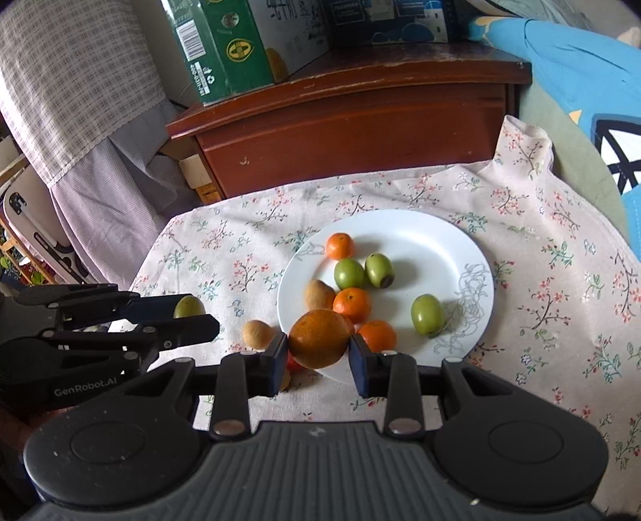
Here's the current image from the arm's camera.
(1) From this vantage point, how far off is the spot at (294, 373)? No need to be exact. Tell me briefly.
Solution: Looking through the camera, the spot at (294, 373) is about 25 cm away.
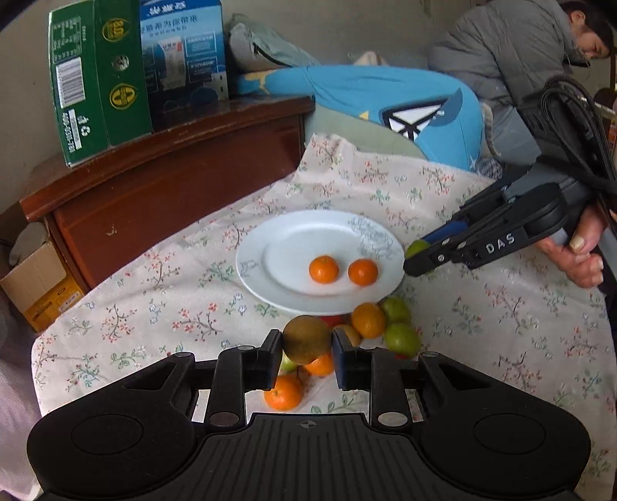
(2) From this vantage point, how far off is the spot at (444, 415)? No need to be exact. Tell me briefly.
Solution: Looking through the camera, the spot at (444, 415) is about 6 cm away.
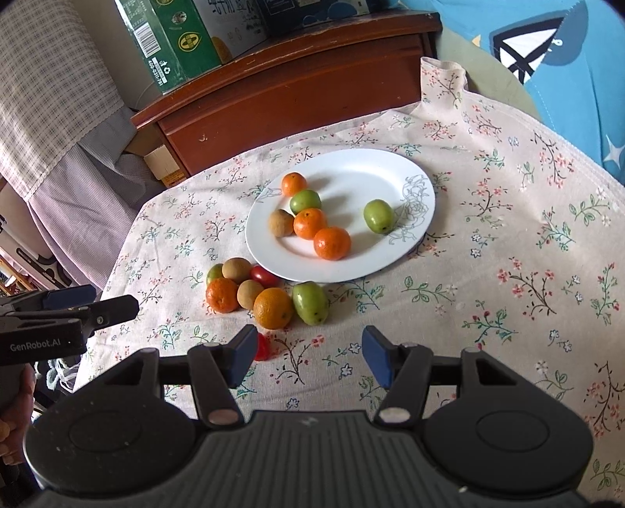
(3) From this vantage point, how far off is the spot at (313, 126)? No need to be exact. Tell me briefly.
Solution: Looking through the camera, the spot at (313, 126) is about 42 cm away.
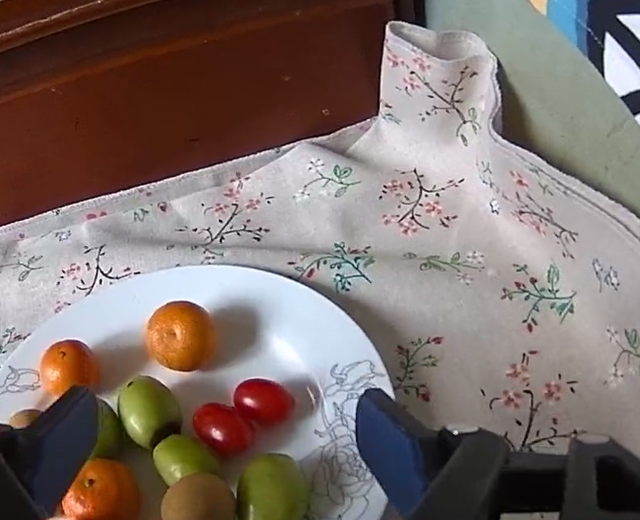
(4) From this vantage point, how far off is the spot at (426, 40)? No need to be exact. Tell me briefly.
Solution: Looking through the camera, the spot at (426, 40) is about 31 cm away.
